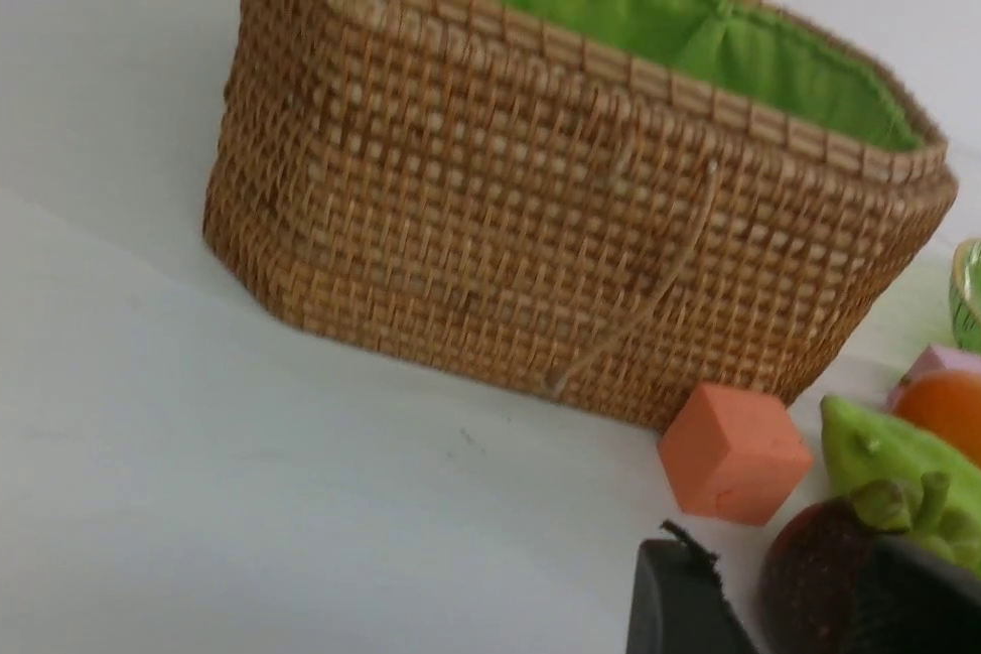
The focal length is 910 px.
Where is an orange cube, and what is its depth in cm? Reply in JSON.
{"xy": [736, 456], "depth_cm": 31.6}
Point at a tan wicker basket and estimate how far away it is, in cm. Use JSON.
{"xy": [508, 208], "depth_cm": 30.1}
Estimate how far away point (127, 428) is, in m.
0.28
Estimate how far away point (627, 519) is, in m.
0.33
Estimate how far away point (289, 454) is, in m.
0.29
